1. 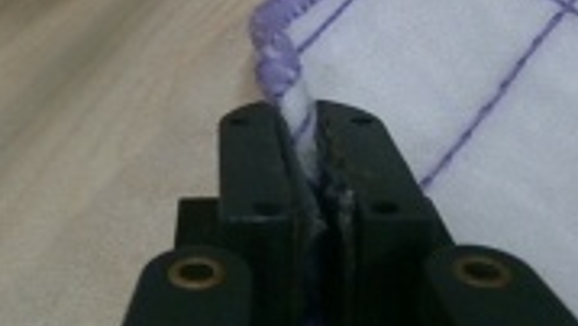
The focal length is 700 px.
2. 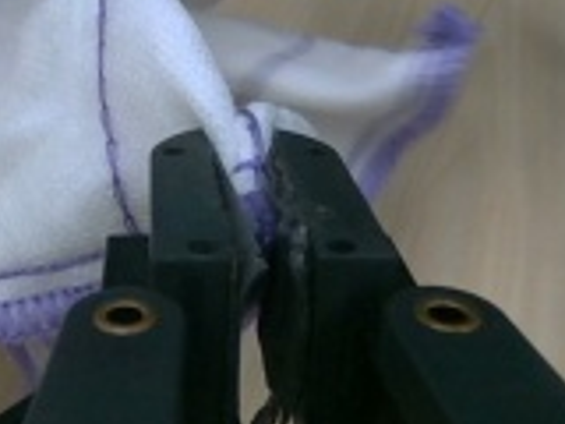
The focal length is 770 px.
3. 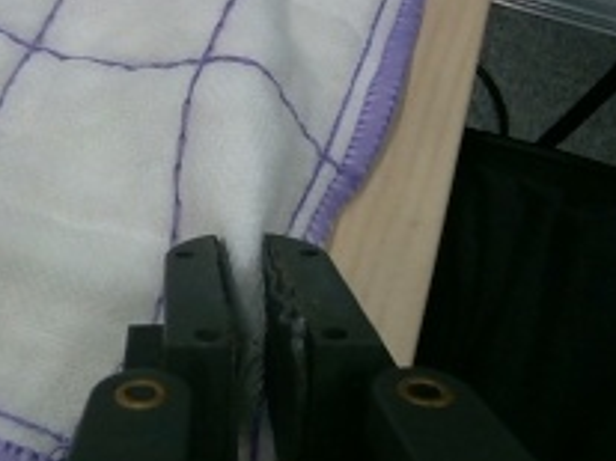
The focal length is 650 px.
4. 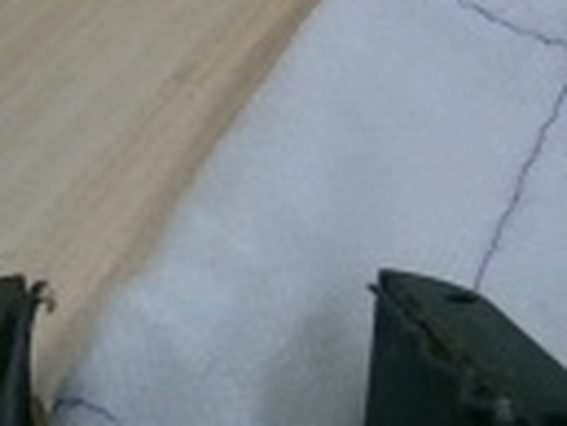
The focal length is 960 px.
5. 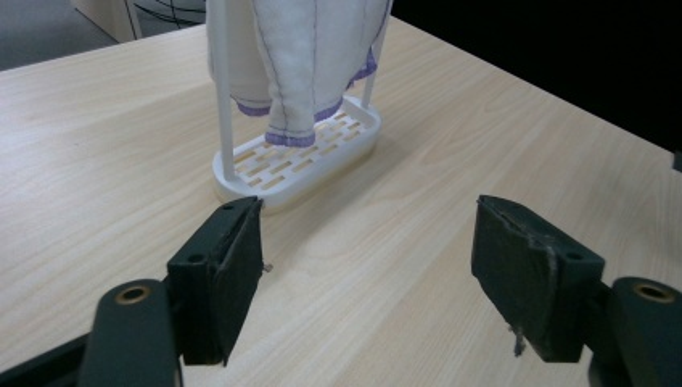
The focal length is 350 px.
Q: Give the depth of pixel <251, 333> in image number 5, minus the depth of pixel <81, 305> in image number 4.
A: 91 mm
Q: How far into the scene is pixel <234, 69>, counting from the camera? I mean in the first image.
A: 126 mm
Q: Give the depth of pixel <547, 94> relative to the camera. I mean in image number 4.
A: 133 mm
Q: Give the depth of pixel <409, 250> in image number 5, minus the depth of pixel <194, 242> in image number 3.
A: 160 mm
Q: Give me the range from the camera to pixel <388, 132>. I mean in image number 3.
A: 148 mm
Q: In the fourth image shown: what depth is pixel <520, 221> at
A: 118 mm
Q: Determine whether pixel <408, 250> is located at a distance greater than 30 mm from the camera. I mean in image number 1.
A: yes
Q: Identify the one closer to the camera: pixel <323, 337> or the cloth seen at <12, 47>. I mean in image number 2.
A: pixel <323, 337>
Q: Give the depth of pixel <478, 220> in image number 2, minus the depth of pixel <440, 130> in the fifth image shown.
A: -115 mm
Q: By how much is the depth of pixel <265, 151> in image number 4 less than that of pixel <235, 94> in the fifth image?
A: 113 mm
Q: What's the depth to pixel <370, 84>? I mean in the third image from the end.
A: 150 mm
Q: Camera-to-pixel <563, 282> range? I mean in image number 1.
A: 116 mm
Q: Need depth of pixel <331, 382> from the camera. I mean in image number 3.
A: 76 mm
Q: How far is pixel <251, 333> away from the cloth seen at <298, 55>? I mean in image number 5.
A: 157 mm
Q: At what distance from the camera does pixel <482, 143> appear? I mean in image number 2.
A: 288 mm
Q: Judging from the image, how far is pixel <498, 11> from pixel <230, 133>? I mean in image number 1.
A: 73 mm
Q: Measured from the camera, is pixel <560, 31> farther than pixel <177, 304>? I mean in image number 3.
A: yes
